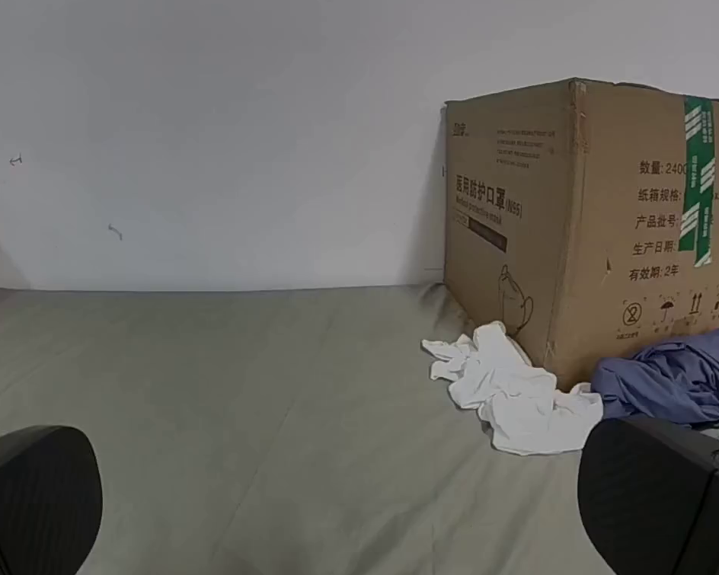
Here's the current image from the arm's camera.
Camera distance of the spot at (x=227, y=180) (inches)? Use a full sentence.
Relative to the camera, the spot at (x=227, y=180) sits at a depth of 42 in.
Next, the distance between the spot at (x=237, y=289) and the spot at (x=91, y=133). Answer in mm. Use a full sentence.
Between the spot at (x=237, y=289) and the spot at (x=91, y=133), the distance is 604 mm.
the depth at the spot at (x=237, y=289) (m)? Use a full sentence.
Relative to the camera, the spot at (x=237, y=289) sits at a depth of 1.18 m.
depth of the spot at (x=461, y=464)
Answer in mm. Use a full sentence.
From the viewpoint of this photo, the spot at (x=461, y=464) is 537 mm away.
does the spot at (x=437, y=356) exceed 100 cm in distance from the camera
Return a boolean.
false
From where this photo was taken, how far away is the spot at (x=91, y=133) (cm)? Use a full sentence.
In camera coordinates, the spot at (x=91, y=133) has a depth of 99 cm.
